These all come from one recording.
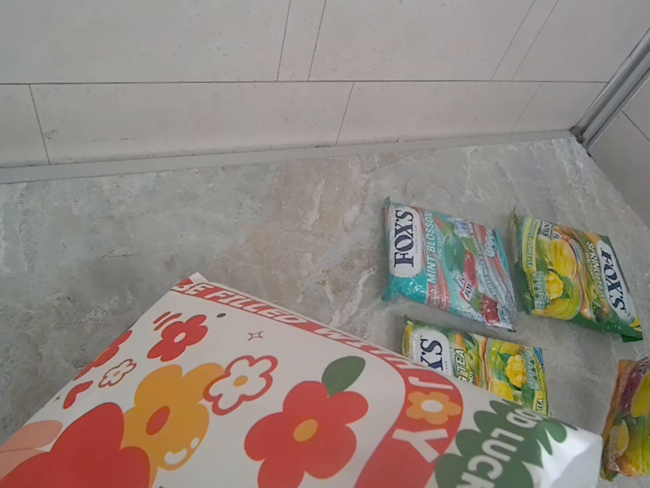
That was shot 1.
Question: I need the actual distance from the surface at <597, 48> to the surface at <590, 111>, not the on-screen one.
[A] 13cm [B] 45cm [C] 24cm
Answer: [A]

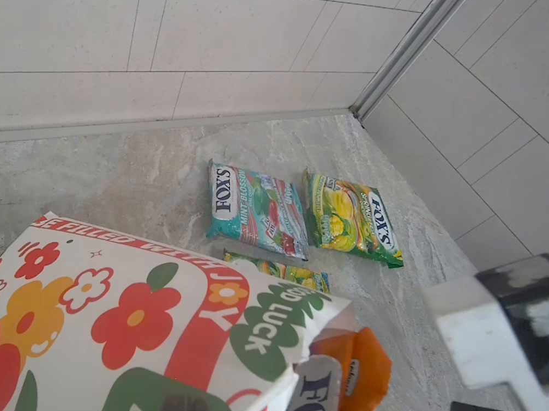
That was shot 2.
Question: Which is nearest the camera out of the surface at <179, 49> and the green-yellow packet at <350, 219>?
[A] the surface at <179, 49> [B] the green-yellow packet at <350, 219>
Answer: [A]

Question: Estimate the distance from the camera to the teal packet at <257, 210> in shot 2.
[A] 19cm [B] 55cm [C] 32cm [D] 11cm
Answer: [B]

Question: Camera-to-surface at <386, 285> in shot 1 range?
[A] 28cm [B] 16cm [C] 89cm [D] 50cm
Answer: [D]

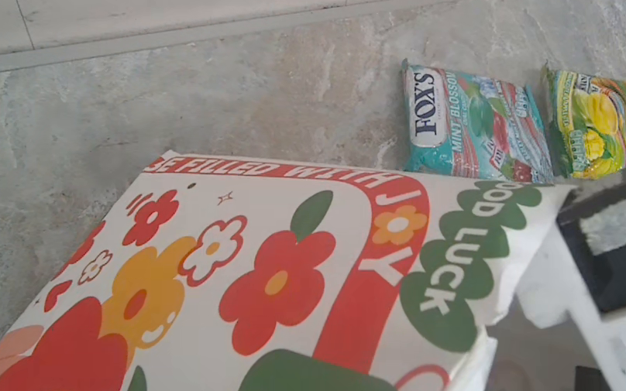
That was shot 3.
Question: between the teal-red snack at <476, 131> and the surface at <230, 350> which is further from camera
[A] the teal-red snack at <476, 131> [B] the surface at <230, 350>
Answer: [A]

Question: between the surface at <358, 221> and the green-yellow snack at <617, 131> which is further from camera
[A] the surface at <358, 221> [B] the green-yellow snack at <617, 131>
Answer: [B]

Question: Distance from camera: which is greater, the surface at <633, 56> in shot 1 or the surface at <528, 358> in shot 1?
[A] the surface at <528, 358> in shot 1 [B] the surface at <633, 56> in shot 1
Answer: [B]

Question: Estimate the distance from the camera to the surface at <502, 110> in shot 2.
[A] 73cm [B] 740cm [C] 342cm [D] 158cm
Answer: [A]

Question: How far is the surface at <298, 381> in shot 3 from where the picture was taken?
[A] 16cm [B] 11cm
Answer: [A]

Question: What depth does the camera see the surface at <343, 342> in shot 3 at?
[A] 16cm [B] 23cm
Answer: [A]

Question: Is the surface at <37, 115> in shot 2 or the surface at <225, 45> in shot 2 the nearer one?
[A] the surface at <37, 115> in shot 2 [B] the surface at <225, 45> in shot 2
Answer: [A]

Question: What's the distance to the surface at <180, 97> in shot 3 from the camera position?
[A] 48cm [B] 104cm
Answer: [A]

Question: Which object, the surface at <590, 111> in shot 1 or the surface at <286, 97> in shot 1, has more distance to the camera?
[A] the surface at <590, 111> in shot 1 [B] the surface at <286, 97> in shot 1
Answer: [A]

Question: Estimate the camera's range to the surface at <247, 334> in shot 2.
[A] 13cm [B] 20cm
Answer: [A]

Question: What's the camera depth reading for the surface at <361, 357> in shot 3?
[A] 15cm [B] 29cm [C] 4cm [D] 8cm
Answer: [A]

